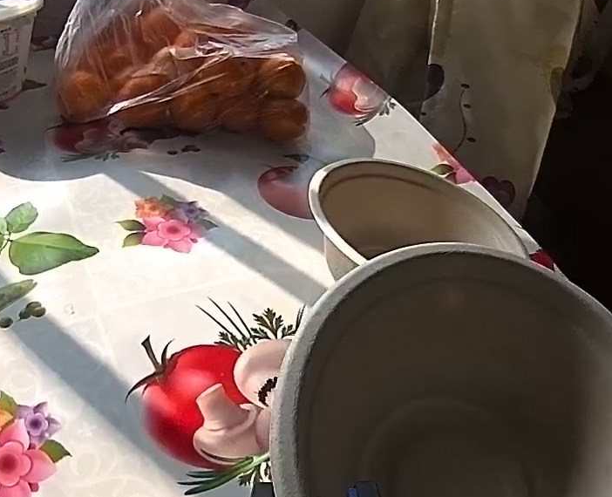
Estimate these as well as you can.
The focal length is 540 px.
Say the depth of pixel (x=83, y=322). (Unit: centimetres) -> About 24.6 centimetres
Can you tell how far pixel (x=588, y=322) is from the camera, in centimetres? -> About 16.0 centimetres
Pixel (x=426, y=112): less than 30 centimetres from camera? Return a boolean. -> False
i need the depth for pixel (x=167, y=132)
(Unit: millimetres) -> About 406 millimetres
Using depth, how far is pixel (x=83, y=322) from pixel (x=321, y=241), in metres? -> About 0.155 metres
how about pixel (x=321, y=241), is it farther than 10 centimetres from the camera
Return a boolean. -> True
